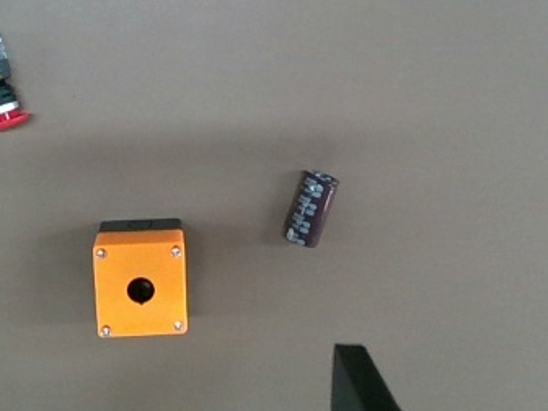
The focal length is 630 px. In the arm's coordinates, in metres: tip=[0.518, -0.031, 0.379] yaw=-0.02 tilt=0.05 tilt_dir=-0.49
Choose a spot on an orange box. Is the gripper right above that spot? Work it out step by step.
Orange box: at (137, 253)
Spot straight below the gripper: (156, 137)
Offset right in the picture ≈ -0.016 m
Offset up in the picture ≈ -0.083 m
Picture right, in the arm's axes = (cos(yaw), sin(yaw)) = (cos(-0.02), sin(-0.02)) = (1.000, -0.020)
Picture up, in the arm's axes = (-sin(yaw), cos(yaw)) = (0.020, 1.000)
Move = offset right · picture right + offset up · picture up = -0.016 · (1.000, -0.020) + (-0.083) · (0.020, 1.000) = (-0.018, -0.083) m
Goal = tip + move = (0.518, -0.031) + (-0.018, -0.083) = (0.500, -0.114) m
Length of the move = √((-0.018)² + (-0.083)²) = 0.085 m
Lined up (within 0.02 m)? 0.085 ≥ 0.02, so no
